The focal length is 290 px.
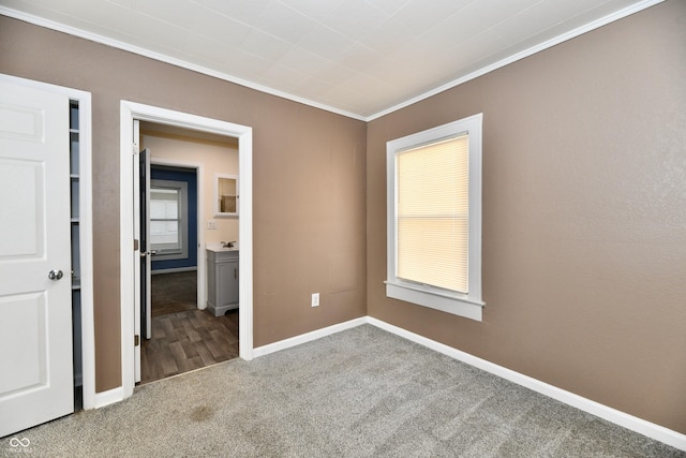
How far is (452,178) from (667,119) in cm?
134

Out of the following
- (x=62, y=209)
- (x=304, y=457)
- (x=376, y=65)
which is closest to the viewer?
(x=304, y=457)

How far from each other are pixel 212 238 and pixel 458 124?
12.2 ft

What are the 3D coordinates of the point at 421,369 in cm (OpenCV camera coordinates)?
(67, 120, 251)

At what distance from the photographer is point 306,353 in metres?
2.82

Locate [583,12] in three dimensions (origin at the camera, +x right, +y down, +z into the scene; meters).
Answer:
(1.45, -1.31, 1.77)

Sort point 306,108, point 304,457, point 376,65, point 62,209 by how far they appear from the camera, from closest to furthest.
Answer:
point 304,457, point 62,209, point 376,65, point 306,108

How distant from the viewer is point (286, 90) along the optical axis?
9.34 feet

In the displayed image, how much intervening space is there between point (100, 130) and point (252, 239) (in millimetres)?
1335

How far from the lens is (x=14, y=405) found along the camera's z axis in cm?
171

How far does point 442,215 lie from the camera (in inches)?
111

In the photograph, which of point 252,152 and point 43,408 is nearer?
point 43,408

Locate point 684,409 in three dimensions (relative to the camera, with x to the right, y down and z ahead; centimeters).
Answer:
(189, 100, 163)

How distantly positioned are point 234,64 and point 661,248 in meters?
3.14

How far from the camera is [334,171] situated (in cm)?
332

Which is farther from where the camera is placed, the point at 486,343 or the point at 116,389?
the point at 486,343

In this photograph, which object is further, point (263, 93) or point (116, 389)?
point (263, 93)

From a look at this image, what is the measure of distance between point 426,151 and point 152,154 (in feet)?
11.8

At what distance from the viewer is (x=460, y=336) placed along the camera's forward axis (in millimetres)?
2662

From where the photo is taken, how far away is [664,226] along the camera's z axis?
1.67 m

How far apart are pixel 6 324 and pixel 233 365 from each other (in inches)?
57.8

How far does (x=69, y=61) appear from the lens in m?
1.92

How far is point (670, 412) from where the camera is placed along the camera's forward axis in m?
1.67
